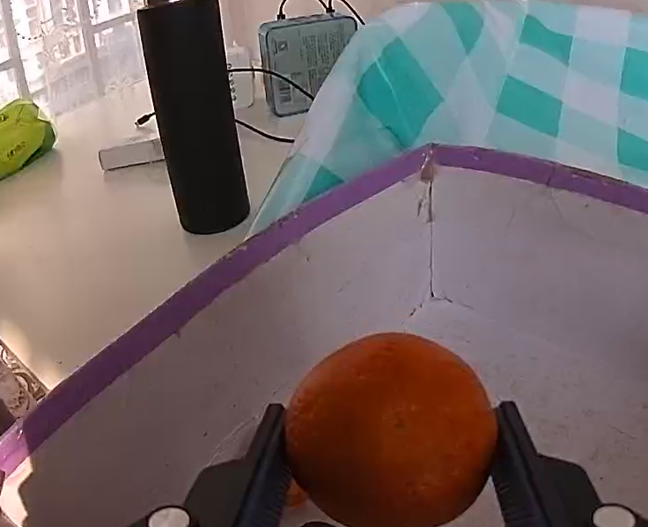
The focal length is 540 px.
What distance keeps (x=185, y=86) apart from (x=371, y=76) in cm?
15.4

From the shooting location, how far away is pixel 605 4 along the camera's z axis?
2.542 feet

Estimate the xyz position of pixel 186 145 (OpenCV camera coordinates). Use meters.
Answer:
(-0.112, -0.094, 0.423)

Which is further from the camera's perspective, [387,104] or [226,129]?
[226,129]

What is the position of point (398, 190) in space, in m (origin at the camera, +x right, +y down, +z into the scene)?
(0.042, -0.042, 0.307)

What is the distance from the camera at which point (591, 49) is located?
480 millimetres

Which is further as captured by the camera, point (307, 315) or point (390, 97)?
point (390, 97)

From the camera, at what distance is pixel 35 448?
0.182m

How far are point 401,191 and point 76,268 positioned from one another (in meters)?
0.303

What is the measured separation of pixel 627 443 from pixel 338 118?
0.252 meters

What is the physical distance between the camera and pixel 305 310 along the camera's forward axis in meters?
0.291

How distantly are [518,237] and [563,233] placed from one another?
1.18 inches

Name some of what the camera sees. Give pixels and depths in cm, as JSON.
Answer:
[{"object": "firm orange", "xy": [393, 434], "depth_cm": 9.6}]

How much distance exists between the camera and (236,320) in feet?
0.842

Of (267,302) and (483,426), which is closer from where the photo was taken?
(483,426)

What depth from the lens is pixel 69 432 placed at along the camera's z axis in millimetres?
195

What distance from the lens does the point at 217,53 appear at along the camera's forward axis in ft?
1.310

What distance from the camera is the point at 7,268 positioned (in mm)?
466
